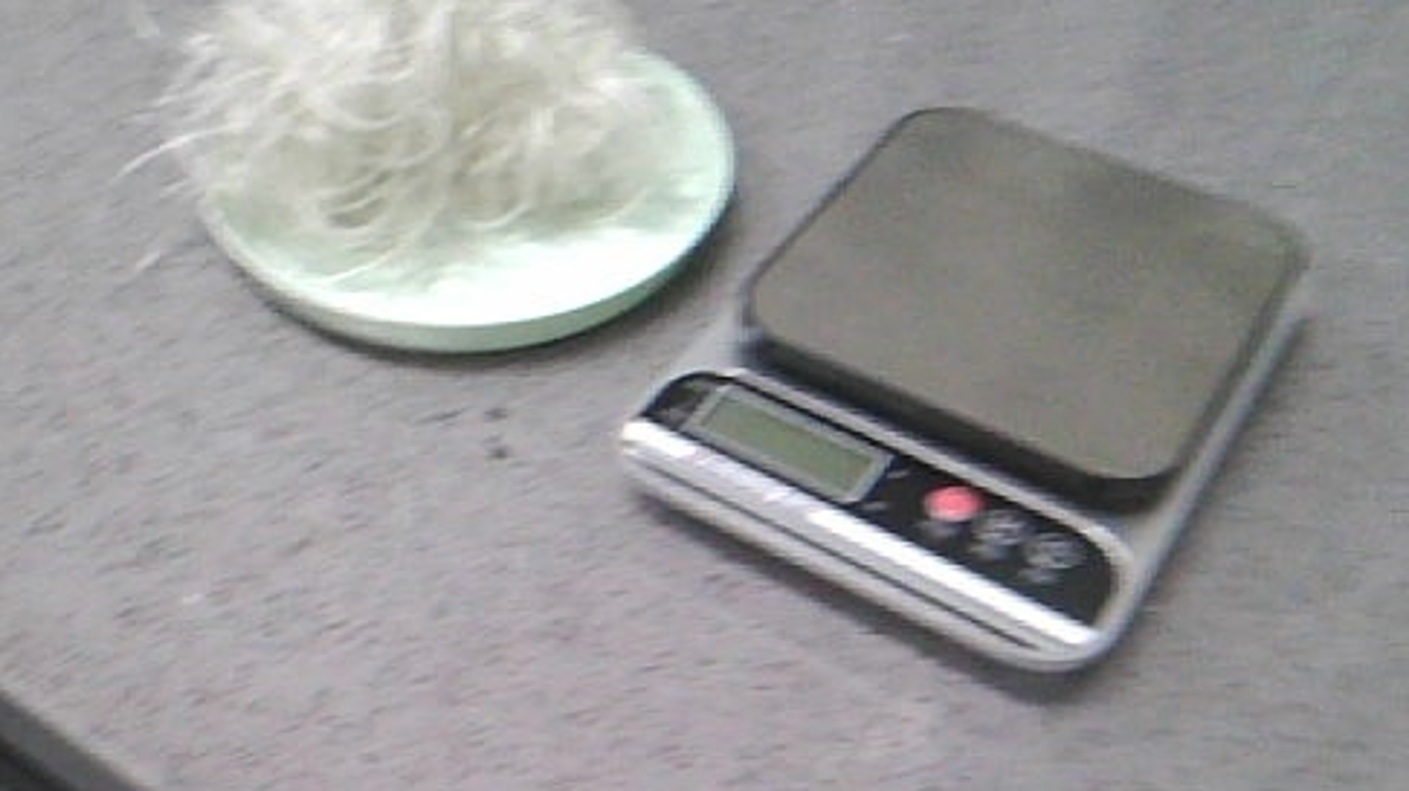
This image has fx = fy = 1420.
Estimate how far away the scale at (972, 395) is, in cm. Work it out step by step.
Actual size ≈ 14.1 cm
Edges: (768, 259), (1207, 478)
Size in pixels = √((1207 - 768)² + (478 - 259)²) = 491 px
Distance from the camera = focal length · actual size / size in pixels = 1420 · 14.1 / 491 = 40.8 cm
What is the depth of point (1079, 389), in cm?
40.6
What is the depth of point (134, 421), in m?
0.447
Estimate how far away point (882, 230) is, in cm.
45.0
